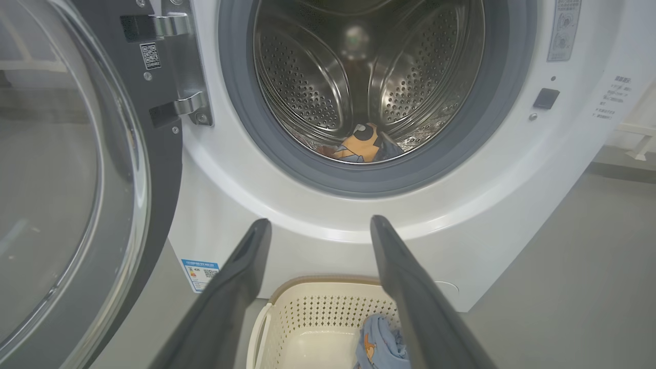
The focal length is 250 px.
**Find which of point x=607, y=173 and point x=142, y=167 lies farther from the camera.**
Point x=607, y=173

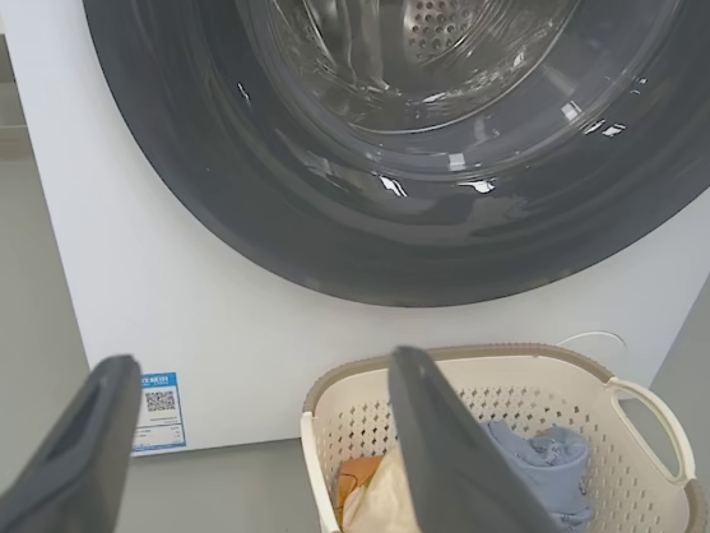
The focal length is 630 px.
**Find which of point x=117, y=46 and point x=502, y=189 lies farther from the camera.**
Point x=502, y=189

